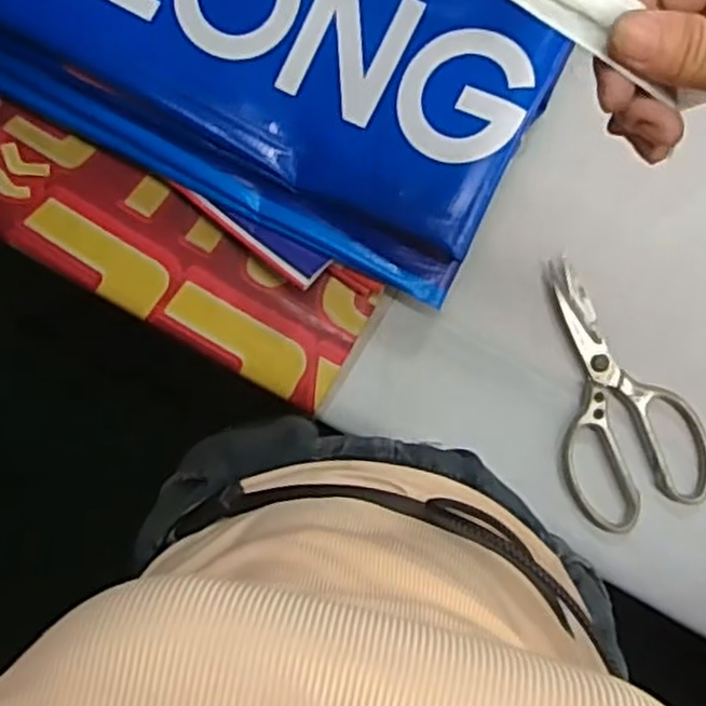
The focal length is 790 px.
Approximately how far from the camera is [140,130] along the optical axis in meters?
0.573

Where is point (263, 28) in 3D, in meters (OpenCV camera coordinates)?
(-0.063, -0.231, 0.565)

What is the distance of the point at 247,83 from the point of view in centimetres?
56.6

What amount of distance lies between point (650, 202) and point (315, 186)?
251 mm

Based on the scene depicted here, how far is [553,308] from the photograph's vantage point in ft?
1.948

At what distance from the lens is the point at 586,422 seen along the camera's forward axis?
1.934ft

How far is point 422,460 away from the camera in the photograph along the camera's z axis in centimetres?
47.2

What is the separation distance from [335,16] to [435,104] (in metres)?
0.098

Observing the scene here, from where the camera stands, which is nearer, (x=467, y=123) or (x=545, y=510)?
(x=467, y=123)

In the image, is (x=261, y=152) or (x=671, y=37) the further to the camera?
(x=261, y=152)

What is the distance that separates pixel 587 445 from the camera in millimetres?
592

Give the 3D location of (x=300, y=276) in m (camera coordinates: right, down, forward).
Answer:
(-0.037, -0.054, 0.558)

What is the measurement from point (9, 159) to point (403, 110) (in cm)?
29.8

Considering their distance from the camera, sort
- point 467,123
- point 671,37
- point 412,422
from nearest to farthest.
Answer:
point 671,37 < point 467,123 < point 412,422

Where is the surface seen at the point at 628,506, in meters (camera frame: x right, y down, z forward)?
(0.206, 0.115, 0.593)

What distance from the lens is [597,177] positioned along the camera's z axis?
0.593 metres

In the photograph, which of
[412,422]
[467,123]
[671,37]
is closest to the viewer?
[671,37]

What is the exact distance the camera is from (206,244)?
1.947 ft

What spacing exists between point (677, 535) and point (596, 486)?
0.072 metres

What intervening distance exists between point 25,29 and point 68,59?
0.115ft

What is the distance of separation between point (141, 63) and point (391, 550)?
397 millimetres

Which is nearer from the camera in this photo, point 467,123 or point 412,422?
point 467,123

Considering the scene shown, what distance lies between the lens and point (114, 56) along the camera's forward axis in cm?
56.5
